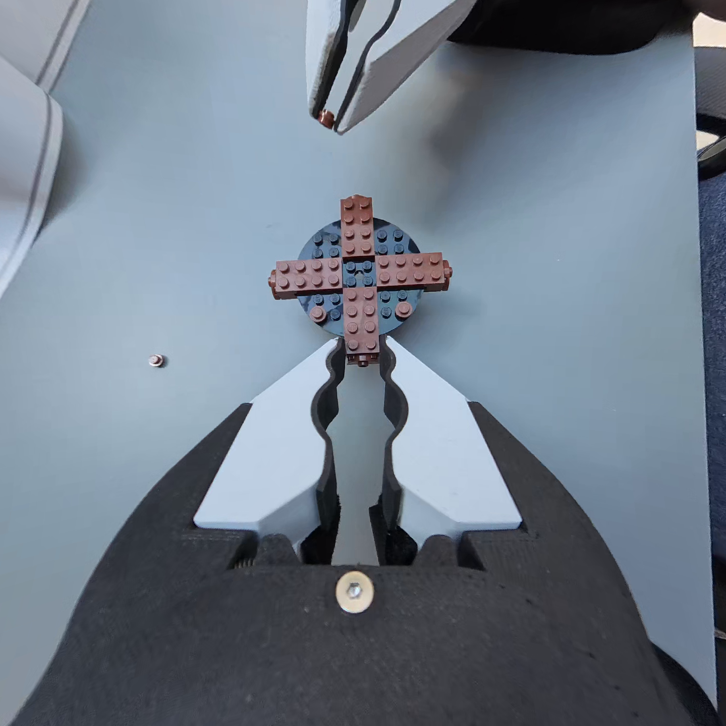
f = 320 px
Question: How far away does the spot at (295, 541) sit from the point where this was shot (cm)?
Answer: I'd say 7.3 cm.

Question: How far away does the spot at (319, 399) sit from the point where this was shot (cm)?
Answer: I'd say 9.7 cm.

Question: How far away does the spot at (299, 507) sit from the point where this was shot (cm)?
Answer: I'd say 6.8 cm.

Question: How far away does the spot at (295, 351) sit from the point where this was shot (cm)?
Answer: I'd say 18.9 cm.

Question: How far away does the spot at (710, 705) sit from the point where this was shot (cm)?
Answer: I'd say 13.6 cm.

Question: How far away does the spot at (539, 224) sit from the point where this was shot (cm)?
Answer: I'd say 20.1 cm.

